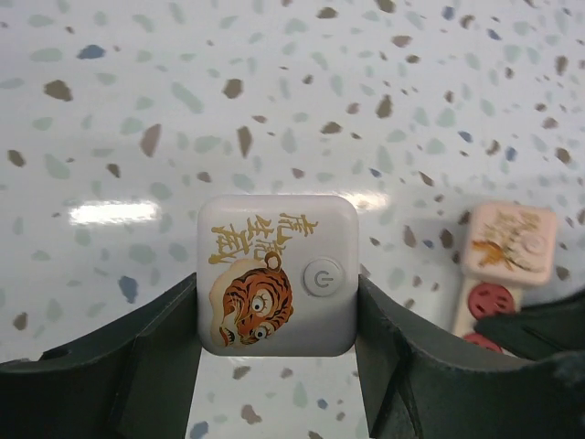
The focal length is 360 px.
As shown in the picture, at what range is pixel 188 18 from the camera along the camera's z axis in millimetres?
292

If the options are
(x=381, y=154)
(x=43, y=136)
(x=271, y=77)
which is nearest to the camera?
(x=43, y=136)

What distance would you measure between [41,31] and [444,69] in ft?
1.147

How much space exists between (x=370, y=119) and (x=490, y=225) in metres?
0.139

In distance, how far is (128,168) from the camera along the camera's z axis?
10.80 inches

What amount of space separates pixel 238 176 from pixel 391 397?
23.5 centimetres

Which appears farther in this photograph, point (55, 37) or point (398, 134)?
point (398, 134)

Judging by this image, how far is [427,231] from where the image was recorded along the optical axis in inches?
13.28

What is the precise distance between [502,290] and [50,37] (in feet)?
1.366

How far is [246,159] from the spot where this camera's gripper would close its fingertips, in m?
0.172

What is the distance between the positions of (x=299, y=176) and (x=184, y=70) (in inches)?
5.03

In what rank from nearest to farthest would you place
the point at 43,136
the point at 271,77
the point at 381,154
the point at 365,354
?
the point at 365,354 → the point at 43,136 → the point at 271,77 → the point at 381,154

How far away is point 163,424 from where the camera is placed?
0.098 m

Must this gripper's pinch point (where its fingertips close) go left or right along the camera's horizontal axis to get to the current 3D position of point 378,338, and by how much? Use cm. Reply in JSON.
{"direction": "right", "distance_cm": 3.1}

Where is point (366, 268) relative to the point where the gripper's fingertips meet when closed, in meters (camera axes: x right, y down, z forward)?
(0.070, 0.017, 0.172)

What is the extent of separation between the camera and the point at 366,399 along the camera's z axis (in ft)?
0.389

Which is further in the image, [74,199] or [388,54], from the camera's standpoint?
[388,54]

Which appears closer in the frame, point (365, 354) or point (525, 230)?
point (365, 354)

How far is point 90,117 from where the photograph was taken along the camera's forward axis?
0.884 feet

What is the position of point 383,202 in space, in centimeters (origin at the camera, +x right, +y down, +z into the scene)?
(7.8, -1.8, 32.7)

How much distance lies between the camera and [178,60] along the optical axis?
28.8 cm

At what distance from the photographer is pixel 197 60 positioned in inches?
11.50

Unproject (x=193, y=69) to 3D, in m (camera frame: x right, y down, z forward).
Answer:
(-0.086, -0.126, 0.291)

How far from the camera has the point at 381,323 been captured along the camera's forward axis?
0.315 feet

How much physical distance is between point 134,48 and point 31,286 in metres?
0.196

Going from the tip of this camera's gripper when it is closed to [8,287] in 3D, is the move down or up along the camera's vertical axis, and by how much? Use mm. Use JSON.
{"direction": "down", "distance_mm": 22}

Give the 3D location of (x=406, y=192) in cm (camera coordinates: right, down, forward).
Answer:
(10.1, -2.8, 33.4)
